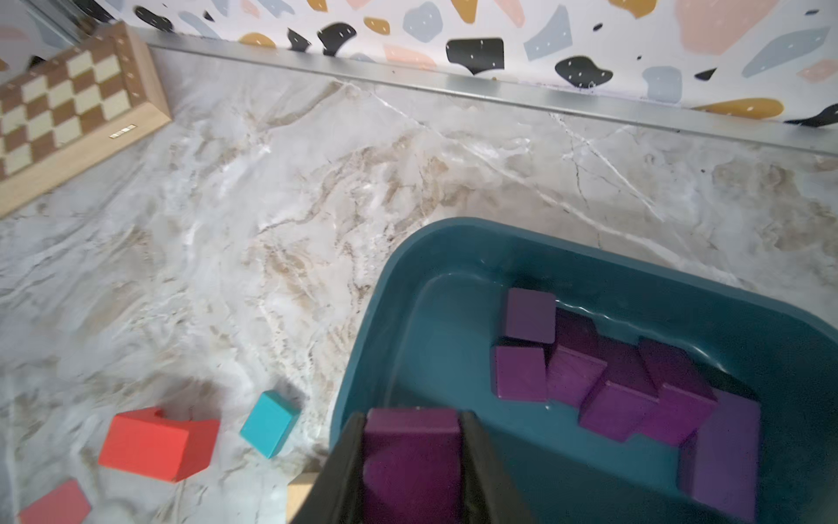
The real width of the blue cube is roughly 3.1cm.
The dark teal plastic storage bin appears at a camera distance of 18.6cm.
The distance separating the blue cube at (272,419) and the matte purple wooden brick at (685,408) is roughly 25.9cm.
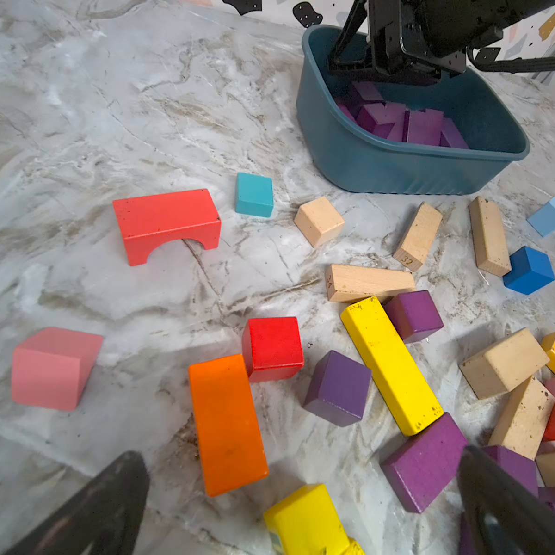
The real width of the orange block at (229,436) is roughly 2.8cm.
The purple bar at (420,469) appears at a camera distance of 18.7cm.
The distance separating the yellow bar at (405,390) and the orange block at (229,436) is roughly 11.9cm.
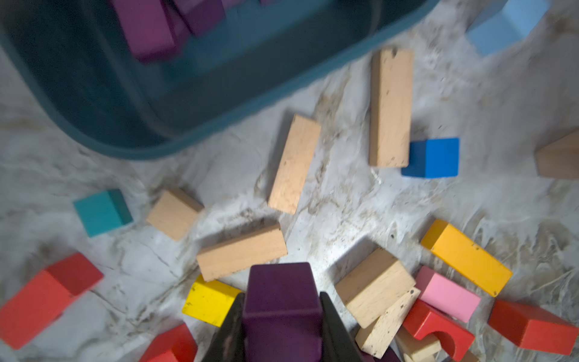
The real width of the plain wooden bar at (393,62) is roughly 3.1cm.
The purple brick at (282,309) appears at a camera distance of 7.4cm.
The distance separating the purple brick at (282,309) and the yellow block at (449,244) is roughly 18.4cm.
